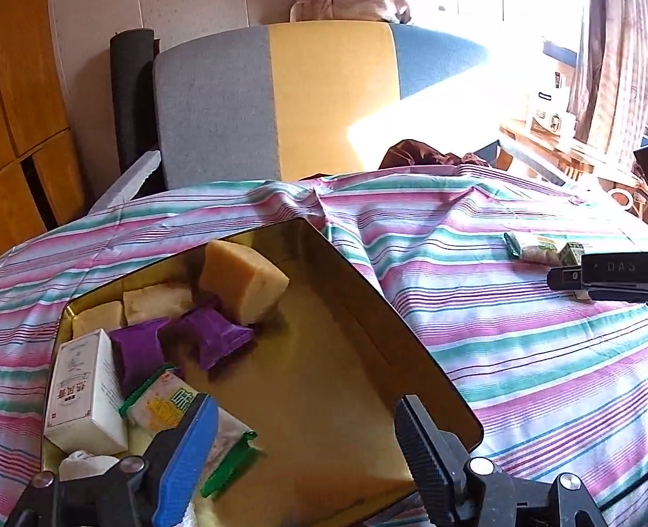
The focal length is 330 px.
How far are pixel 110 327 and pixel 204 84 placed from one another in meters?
0.879

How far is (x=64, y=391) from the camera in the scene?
17.8 cm

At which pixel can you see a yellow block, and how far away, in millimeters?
(242,280), 269 millimeters

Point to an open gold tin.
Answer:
(334,376)

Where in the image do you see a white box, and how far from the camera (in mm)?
(79, 391), 178 mm

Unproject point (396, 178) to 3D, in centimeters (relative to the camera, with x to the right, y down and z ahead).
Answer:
(11.2, -13.3, 49.1)

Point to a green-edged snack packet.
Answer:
(179, 409)

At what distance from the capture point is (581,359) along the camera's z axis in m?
0.252

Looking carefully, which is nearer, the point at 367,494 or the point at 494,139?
the point at 367,494

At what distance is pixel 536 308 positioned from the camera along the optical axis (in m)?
0.314

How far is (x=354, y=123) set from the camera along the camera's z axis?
957 mm

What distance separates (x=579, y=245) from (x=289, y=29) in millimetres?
956

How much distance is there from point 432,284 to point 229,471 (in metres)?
0.264

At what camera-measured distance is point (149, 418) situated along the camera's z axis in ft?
0.641

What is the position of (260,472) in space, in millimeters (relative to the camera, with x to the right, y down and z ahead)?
(-43, 141, 188)

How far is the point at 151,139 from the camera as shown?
96.3cm

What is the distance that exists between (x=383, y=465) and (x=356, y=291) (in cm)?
14.4

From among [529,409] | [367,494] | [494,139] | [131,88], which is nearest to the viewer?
[367,494]

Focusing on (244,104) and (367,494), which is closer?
(367,494)

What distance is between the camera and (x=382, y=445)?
0.667ft

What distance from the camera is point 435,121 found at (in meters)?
0.974
